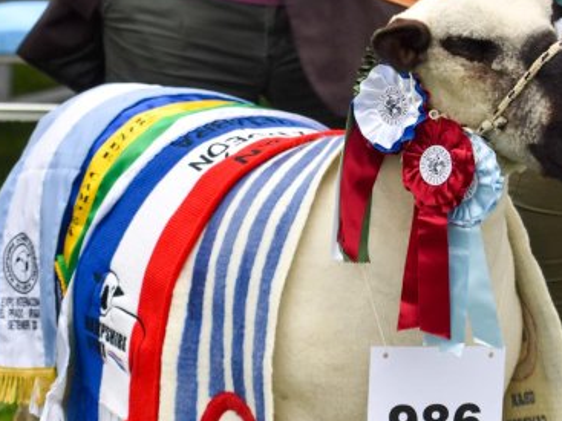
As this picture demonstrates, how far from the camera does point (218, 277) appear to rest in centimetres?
323

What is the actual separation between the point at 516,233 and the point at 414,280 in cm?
35

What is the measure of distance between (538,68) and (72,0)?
174 centimetres

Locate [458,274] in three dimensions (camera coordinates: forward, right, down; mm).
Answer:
(3090, 302, 109)

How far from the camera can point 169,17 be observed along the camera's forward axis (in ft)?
14.4

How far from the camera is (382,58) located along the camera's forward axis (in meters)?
3.10

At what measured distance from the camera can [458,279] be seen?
3.09 m

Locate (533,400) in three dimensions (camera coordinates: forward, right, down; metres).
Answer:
(3.48, 0.49, 0.37)

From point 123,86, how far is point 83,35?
2.08 ft

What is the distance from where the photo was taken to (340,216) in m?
3.12

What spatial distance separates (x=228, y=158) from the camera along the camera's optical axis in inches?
137

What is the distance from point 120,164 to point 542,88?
0.99 metres

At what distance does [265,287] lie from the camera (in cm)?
315

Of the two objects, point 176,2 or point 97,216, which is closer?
point 97,216

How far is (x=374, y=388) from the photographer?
10.2 feet

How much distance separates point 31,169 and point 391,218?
1.01 meters

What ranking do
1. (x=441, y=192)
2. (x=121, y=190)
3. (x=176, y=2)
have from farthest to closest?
(x=176, y=2)
(x=121, y=190)
(x=441, y=192)

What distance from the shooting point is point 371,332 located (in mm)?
3135

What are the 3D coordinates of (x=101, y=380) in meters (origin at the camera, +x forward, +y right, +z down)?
(3.56, -0.35, 0.33)

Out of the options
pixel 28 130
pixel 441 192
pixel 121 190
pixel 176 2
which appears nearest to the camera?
pixel 441 192

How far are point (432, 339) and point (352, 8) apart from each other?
1.43m

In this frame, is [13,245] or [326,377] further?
[13,245]

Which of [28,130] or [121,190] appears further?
[28,130]
